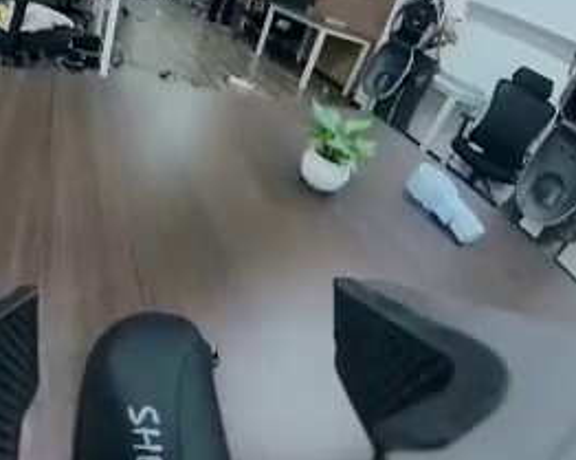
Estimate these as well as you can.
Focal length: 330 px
Say which is more distant from the camera: the spot at (238,329) or the spot at (45,408).
Answer: The spot at (238,329).
Say which is more distant from the camera: the spot at (242,359) or the spot at (89,313).
Answer: The spot at (242,359).
How far does the spot at (157,256) lie from the point of view of this shot (millimetres)? No need to be exact.
Answer: 261mm.
the depth at the spot at (187,293) (millimetres)? No need to be exact.
Answer: 251mm.
